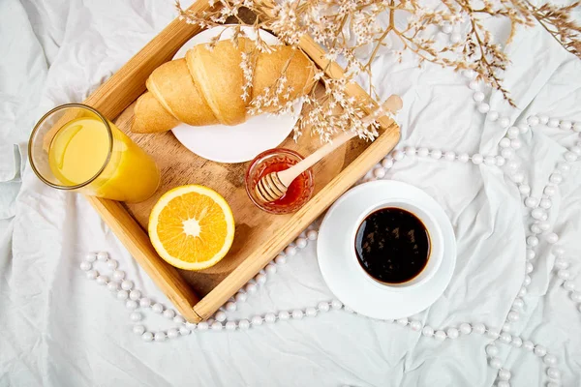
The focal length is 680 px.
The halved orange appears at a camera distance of 0.646 meters.
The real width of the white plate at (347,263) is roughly 0.137 meters.
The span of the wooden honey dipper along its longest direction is 0.160 meters.
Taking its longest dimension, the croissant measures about 0.169 meters.
